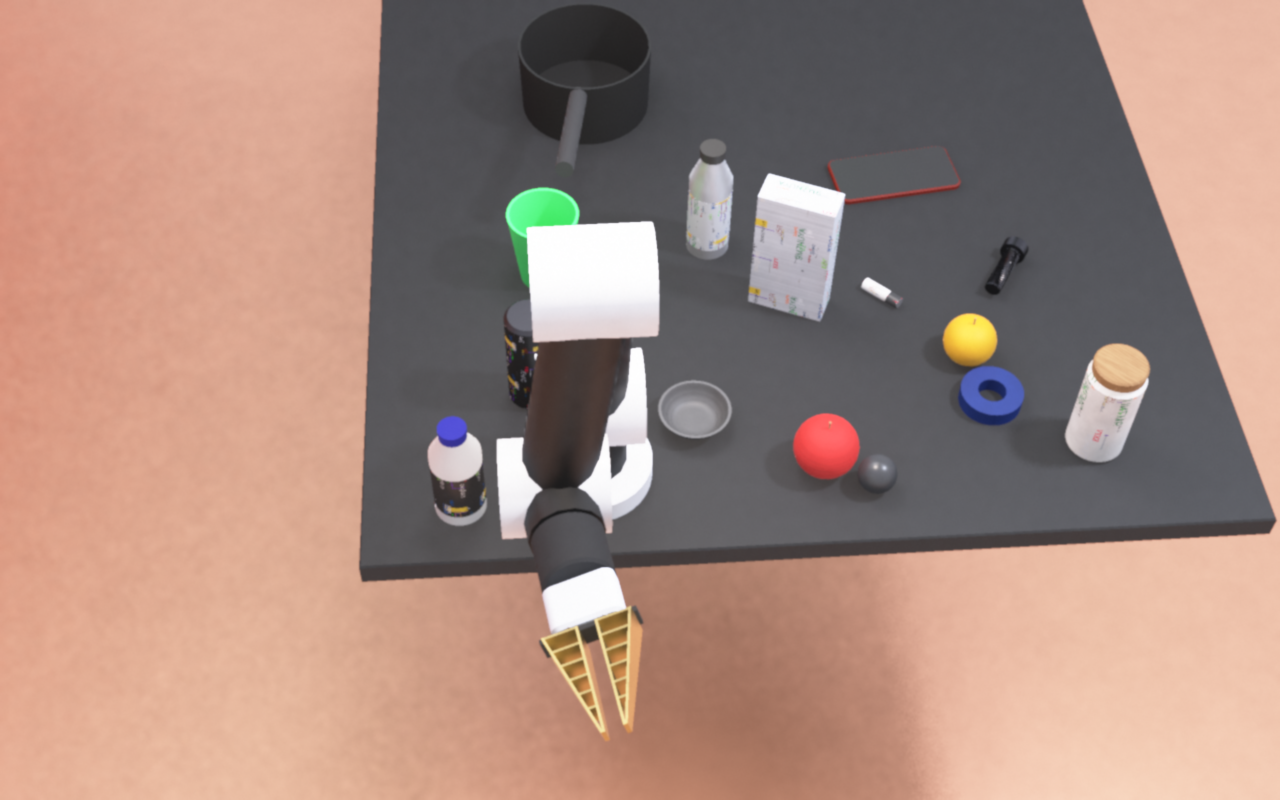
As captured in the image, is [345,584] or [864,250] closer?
[864,250]

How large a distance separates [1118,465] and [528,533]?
2.225 feet

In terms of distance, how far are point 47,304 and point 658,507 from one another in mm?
1709

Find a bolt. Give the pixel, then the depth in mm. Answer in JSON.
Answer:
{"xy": [1006, 263], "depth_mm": 1996}

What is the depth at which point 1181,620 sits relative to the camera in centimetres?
267.7

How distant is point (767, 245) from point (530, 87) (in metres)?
0.42

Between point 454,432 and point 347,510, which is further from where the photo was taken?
point 347,510

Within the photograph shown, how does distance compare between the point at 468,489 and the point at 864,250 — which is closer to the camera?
the point at 468,489

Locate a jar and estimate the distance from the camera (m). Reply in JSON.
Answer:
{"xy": [1107, 402], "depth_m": 1.760}

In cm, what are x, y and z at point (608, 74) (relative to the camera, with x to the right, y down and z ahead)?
(-4.2, -43.5, 223.2)

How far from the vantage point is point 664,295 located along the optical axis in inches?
78.36

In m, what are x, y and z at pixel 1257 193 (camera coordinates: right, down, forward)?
(1.216, -0.407, 3.289)

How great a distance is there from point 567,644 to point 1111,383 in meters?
0.64

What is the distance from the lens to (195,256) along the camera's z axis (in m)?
3.15

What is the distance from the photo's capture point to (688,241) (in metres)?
2.02

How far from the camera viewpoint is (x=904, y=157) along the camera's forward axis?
6.996ft

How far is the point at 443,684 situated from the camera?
8.490 ft

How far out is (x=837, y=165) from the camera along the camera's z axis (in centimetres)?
212.2

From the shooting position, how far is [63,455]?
2.85m
